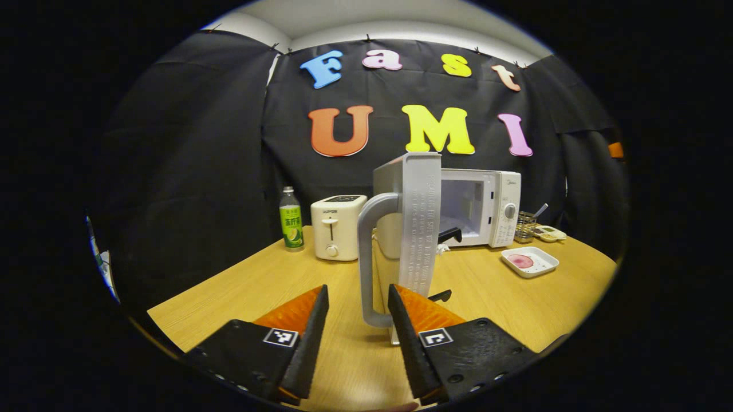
From the look of it, the spot at [483, 215] is 16 inches from the camera.
In the depth comparison of the spot at [347, 198] and the spot at [358, 78], the closer one is the spot at [347, 198].
From where the picture was taken, the spot at [231, 282] is about 11 inches away.
In camera coordinates, the spot at [417, 110] has a depth of 29 inches.
Ranking the spot at [278, 302] and the spot at [422, 233] by depth, the farther comes out as the spot at [278, 302].
A straight line from the spot at [358, 78] to the spot at [278, 302] would be 43 inches long.
